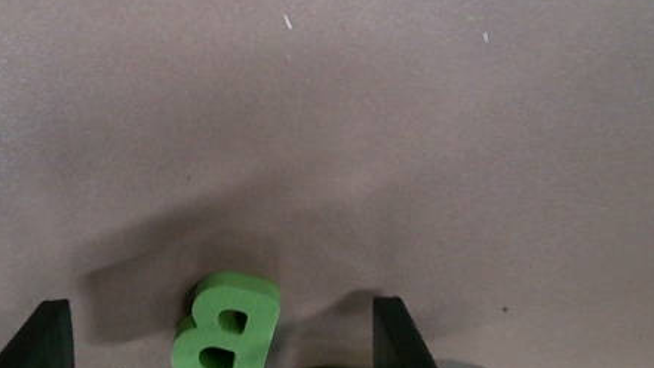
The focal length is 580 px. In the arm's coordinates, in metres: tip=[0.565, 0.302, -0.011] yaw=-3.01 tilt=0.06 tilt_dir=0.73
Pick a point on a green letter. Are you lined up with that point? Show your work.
Green letter: at (221, 343)
Spot straight below the gripper: (222, 313)
Gap right in the image ≈ 0.001 m
Gap up in the image ≈ -0.003 m
Image right, in the arm's axes = (cos(yaw), sin(yaw)) = (cos(-3.01), sin(-3.01)) = (-0.991, -0.131)
Image up, in the arm's axes = (-sin(yaw), cos(yaw)) = (0.131, -0.991)
Move = gap right × image right + gap up × image up = 0.001 × (-0.991, -0.131) + (-0.003) × (0.131, -0.991) = (-0.001, 0.003) m
Target = tip + move = (0.565, 0.302) + (-0.001, 0.003) = (0.564, 0.305) m
Length of the move = √((-0.001)² + 0.003²) = 0.003 m
Lined up (within 0.02 m)? 0.003 < 0.02, so yes
